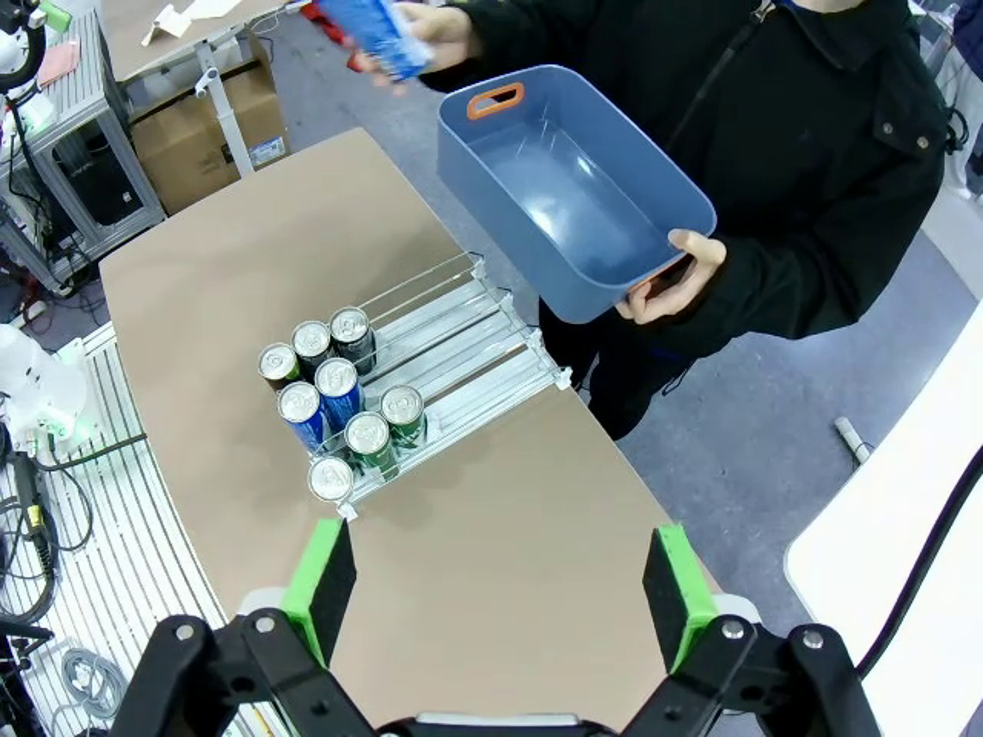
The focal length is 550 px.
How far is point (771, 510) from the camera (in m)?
1.693
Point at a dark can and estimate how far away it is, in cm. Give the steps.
Location: (354, 333)
Opposite edges: (336, 349), (374, 332)
Apparent span = sqrt((374 - 336)^2 + (349 - 332)^2) = 42 px
True span ≈ 5.4 cm
Distance from the camera = focal length * true span / apparent span = 550 * 5.4 / 42 = 70.7 cm
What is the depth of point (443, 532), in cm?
71.9
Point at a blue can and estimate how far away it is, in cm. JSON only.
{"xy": [301, 406], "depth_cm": 62.8}
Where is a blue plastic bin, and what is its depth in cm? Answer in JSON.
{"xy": [561, 177], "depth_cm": 65.8}
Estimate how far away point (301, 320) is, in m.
0.833
